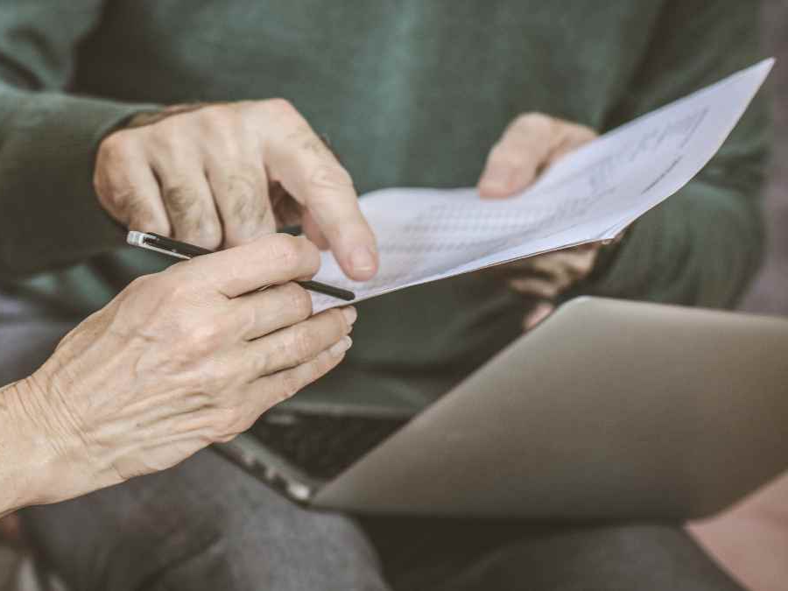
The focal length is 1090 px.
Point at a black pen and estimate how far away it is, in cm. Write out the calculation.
Pixel: (200, 251)
Endpoints: (128, 235), (353, 298)
Apparent size = √((353 − 128)² + (298 − 235)²) = 234 px
Physical size ≈ 13.1 cm
Distance from the camera = focal length × physical size ÷ apparent size = 1090 × 13.1 ÷ 234 = 61.0 cm
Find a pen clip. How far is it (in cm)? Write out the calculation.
Pixel: (152, 244)
Endpoints: (128, 235), (188, 259)
Apparent size = √((188 − 128)² + (259 − 235)²) = 65 px
Physical size ≈ 3.6 cm
Distance from the camera = focal length × physical size ÷ apparent size = 1090 × 3.6 ÷ 65 = 60.4 cm
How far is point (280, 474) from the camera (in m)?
0.85
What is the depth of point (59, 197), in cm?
77.3
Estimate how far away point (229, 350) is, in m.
0.61
